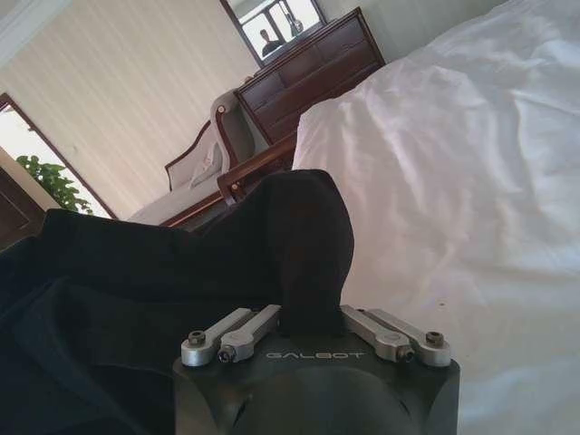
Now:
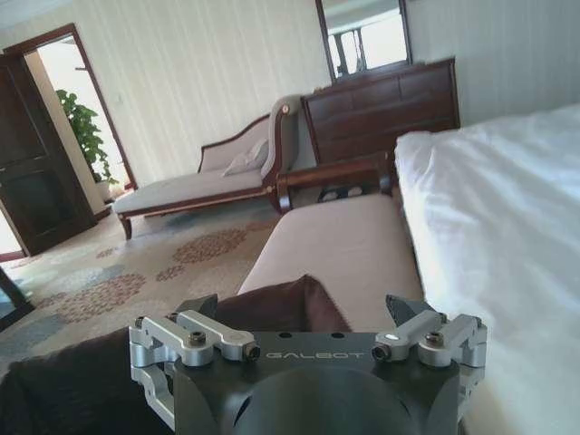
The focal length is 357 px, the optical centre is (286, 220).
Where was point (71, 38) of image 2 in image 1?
[8, 107]
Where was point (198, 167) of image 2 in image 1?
[169, 186]
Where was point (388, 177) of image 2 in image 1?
hidden
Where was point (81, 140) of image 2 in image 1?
[57, 196]
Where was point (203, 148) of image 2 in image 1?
[166, 167]
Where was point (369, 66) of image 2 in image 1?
[289, 40]
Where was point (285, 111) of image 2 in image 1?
[221, 111]
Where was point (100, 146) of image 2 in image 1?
[77, 195]
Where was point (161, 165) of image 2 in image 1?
[135, 195]
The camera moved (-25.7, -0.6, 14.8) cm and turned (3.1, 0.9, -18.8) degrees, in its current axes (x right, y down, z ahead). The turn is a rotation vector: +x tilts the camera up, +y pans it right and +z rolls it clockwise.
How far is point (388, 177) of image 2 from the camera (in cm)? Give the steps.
In image 1: hidden, so can't triangulate
Depth by eye ≈ 146.8 cm
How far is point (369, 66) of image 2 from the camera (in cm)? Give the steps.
In image 1: (289, 40)
Lens distortion: small
With the camera's turn undone = (289, 40) rotated by (-3.1, -0.9, 18.8) degrees = (337, 73)
Disparity in x = 337 - 369 = -32 px
Pixels from centre = 337 - 286 = 51 px
Depth = (focal length * move right - pixels from centre * move ahead) / disparity = (357 * (-25.7) - 51 * 14.8) / (-32) = (-9174.9 - 754.8) / (-32) = -9929.7 / (-32) = 310.3 cm
